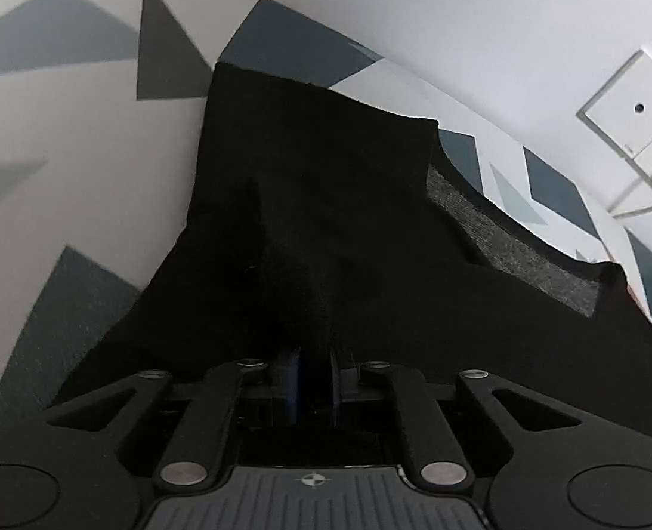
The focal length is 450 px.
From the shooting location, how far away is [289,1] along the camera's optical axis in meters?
0.310

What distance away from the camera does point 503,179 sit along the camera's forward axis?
0.320m

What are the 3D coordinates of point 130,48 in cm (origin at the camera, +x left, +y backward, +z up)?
(10.9, -20.9, 11.9)

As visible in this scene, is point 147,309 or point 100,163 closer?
point 147,309

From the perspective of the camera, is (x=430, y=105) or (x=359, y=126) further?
(x=430, y=105)

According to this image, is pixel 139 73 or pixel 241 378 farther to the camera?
pixel 139 73

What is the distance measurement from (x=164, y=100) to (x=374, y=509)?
206 mm

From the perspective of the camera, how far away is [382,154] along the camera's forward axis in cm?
23.0

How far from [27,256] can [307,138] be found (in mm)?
138

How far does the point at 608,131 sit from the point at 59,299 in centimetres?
43.9

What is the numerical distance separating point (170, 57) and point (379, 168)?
132 millimetres

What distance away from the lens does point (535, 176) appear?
1.163 ft

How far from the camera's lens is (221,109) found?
199 millimetres

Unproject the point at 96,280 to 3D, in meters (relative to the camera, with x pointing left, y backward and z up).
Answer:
(0.083, -0.147, -0.006)

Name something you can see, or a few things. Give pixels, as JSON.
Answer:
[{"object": "black knitted sweater", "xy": [340, 225]}]

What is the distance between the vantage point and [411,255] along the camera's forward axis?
0.203m

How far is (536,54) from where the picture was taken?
1.017 ft

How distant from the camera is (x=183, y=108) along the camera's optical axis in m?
0.206
